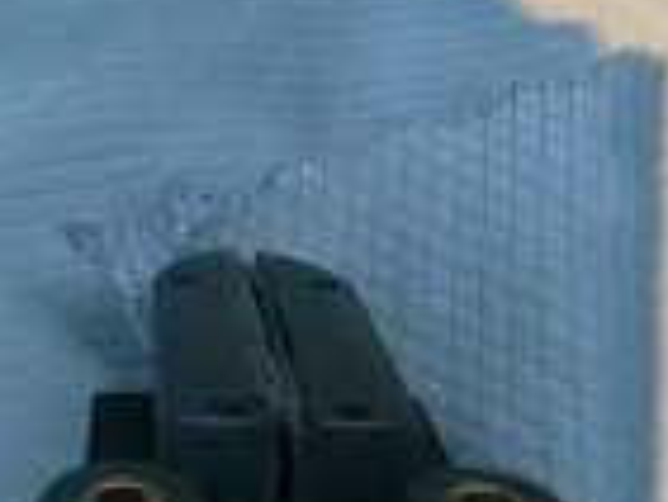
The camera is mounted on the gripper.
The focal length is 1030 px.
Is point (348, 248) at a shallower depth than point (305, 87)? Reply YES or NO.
YES
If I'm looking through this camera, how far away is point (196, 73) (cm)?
approx. 13.4 cm
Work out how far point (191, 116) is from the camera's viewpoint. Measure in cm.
approx. 13.0 cm
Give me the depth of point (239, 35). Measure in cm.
approx. 13.8 cm
